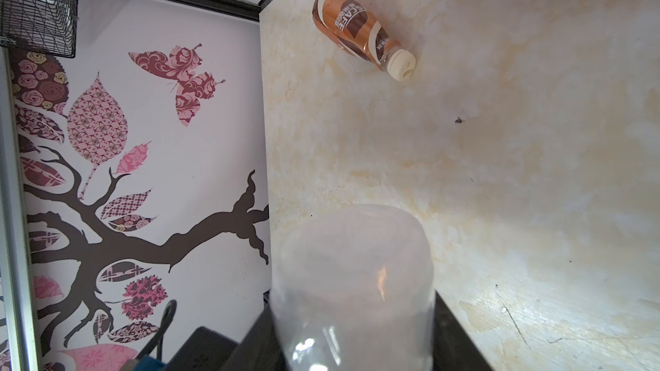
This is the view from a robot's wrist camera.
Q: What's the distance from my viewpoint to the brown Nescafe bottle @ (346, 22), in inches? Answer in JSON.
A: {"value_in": 13.2}
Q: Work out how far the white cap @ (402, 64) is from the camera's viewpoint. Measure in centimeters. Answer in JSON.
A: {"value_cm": 30.8}
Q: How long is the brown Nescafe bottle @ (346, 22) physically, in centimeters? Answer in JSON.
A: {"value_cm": 16.2}
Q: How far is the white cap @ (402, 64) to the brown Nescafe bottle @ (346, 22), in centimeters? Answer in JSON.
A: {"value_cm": 9.0}
